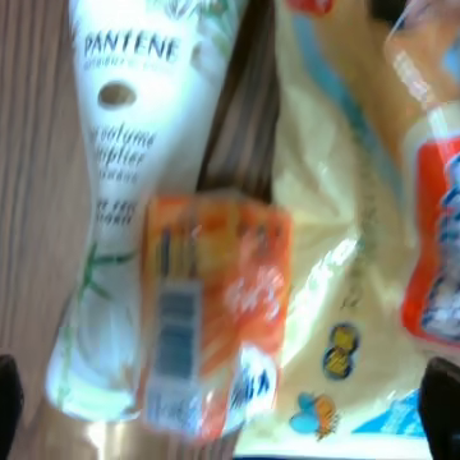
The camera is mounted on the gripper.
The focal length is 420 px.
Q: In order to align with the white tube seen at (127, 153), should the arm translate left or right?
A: Left
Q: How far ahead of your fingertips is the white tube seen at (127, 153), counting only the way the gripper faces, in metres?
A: 0.051 m
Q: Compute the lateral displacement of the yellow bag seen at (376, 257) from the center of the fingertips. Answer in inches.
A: 2.2 in right
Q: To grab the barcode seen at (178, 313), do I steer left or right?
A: Left
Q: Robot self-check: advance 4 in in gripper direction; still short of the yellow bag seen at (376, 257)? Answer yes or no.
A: No
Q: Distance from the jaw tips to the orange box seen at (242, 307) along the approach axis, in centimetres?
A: 3.9 cm
